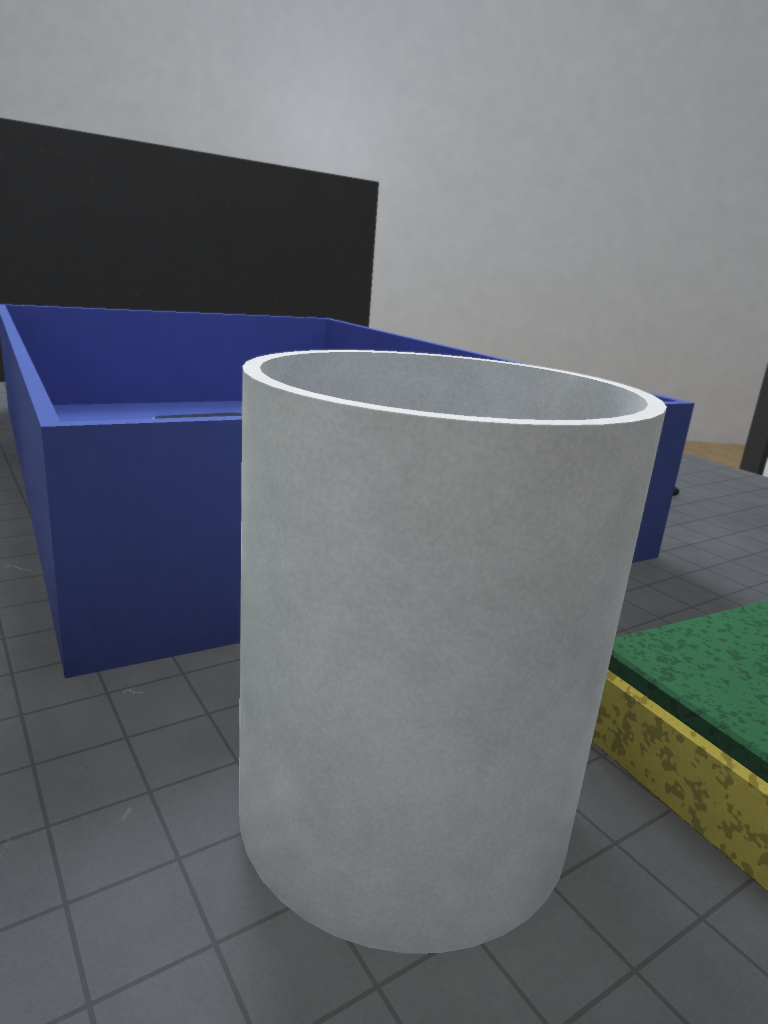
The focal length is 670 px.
Range to the mug at (427, 630)?

around 10.2 centimeters

What's the depth to the point at (427, 885)?

around 12.0 centimeters

For this image, determine the depth of the point at (109, 96).

around 323.8 centimeters

